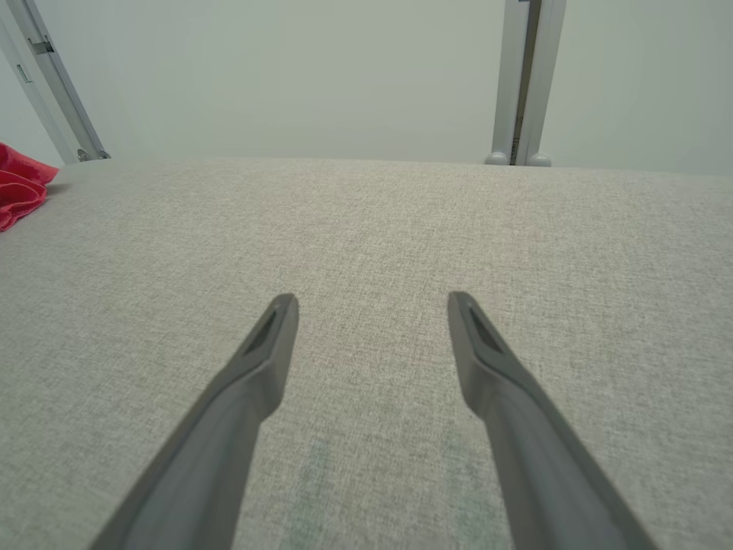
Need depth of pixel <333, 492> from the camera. It's about 12.5 centimetres away.
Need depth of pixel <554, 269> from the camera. It's about 20.1 centimetres away.
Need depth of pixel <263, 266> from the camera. It's about 22.6 centimetres away.
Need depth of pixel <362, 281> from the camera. It's about 20.6 centimetres away.
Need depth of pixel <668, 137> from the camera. It's about 57.2 centimetres away.
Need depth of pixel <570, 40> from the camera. It's about 54.5 centimetres away.
